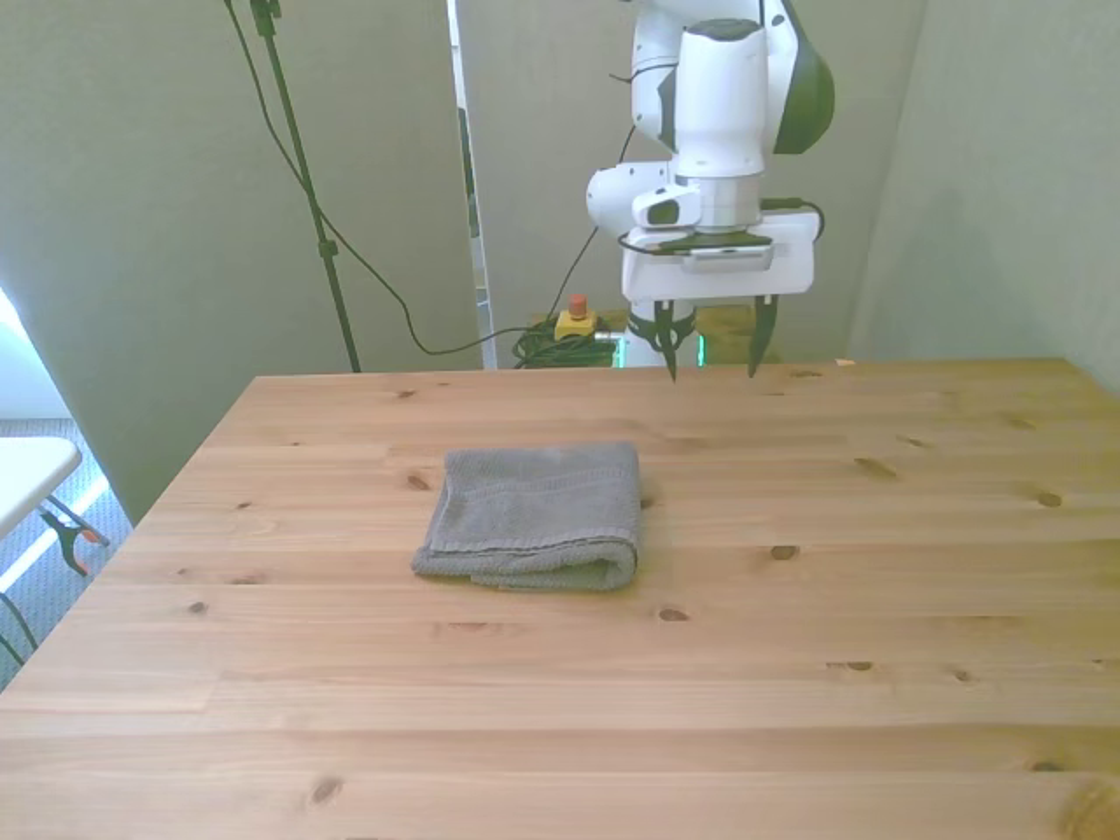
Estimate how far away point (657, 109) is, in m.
0.698
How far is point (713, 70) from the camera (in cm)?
60.1
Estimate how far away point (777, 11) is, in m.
0.739
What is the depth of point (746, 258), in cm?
69.8
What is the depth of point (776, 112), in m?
0.686
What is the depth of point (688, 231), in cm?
68.5
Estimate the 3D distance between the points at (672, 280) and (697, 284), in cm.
2.6
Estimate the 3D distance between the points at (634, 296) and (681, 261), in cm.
5.9
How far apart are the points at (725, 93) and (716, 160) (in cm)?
5.6
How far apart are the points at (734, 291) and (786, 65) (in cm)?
22.5
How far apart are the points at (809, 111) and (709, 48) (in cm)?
14.5
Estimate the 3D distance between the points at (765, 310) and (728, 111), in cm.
20.8
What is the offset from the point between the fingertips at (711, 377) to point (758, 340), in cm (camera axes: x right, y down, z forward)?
4.4, -3.8, -3.4
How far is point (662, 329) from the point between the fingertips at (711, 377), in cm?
8.5
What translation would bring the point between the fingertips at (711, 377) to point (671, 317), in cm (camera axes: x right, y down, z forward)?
-5.2, -6.1, -4.1
